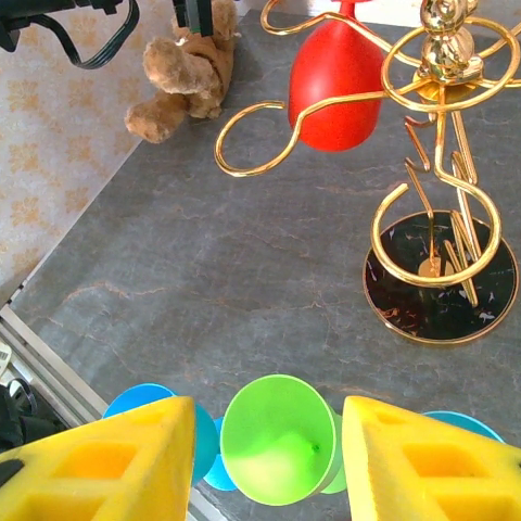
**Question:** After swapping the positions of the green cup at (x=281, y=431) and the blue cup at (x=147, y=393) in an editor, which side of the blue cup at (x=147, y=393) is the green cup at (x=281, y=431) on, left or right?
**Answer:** left

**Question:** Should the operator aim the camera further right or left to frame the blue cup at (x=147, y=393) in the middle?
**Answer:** left

